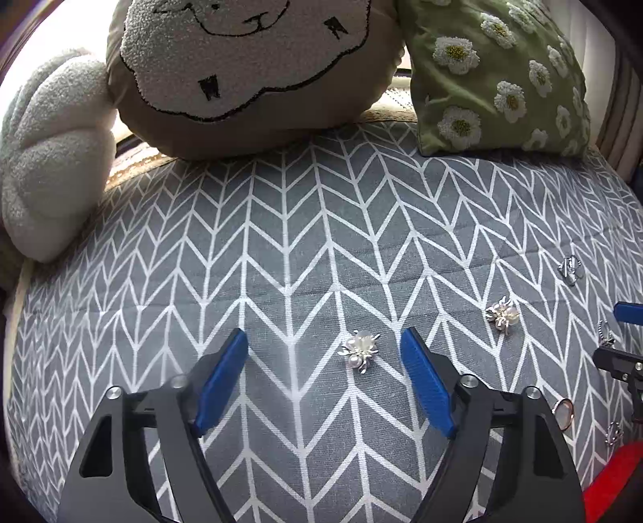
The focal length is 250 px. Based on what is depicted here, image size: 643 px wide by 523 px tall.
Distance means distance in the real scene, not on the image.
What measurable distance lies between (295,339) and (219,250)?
0.085 metres

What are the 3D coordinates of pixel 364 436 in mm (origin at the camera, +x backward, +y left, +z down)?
(-96, -21, 80)

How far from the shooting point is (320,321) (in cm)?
13.0

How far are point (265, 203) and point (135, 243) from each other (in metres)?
0.131

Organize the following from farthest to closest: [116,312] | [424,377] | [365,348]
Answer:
1. [116,312]
2. [365,348]
3. [424,377]

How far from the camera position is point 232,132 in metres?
0.194

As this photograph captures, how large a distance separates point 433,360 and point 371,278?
6.5cm

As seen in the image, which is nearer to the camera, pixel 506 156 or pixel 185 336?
pixel 185 336

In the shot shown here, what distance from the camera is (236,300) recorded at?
0.461ft

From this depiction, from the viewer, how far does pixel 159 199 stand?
0.687ft

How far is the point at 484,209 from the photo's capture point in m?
0.159

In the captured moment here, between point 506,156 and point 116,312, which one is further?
point 506,156

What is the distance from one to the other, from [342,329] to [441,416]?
2.79 inches

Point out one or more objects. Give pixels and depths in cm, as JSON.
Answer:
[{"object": "grey patterned cloth", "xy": [281, 241], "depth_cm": 16.1}, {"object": "silver pearl brooch", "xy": [359, 349], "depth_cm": 11.9}]

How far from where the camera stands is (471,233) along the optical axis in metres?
0.149

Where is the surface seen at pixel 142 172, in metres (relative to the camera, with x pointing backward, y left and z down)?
(-0.254, 0.243, -0.129)

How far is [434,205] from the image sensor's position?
165 millimetres

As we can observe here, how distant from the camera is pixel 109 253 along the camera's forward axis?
0.589ft
